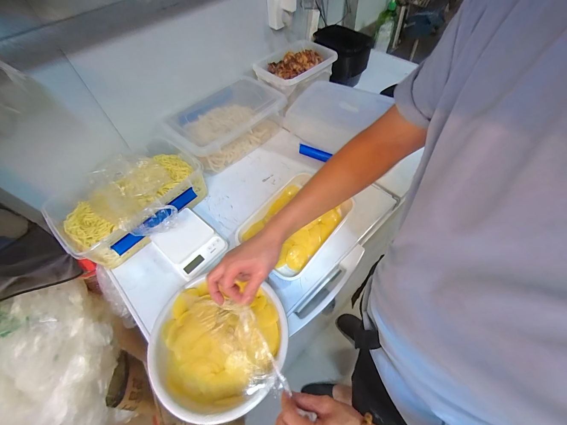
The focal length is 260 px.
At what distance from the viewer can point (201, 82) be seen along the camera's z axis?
1019 mm

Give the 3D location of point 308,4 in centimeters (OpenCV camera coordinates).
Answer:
(10.0, -83.1, 103.4)

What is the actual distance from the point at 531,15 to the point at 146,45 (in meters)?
0.889

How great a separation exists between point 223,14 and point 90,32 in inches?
15.94

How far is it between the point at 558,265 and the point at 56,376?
39.97 inches

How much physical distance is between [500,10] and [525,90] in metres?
0.072

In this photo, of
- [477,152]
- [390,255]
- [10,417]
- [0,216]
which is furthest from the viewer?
[10,417]

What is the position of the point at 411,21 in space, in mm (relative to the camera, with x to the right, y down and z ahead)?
(774, -1155, 1565)

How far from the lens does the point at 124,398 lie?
0.733 meters

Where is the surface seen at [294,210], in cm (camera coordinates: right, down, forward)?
(1.8, -0.4, 43.2)

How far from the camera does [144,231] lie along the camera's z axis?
597 millimetres

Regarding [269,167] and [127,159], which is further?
[269,167]

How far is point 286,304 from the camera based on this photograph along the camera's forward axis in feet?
1.930

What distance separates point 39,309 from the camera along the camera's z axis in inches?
29.34

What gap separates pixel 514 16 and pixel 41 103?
2.772 feet

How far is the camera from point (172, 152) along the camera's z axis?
2.767ft

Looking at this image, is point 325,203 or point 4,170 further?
point 4,170

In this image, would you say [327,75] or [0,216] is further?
[327,75]

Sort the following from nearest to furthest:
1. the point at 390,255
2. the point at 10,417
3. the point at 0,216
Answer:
the point at 390,255 < the point at 0,216 < the point at 10,417

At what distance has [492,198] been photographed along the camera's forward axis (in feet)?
0.640

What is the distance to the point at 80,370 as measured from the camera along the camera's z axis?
2.279ft

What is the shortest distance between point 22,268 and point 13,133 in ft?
1.201

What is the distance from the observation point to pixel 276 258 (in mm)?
420
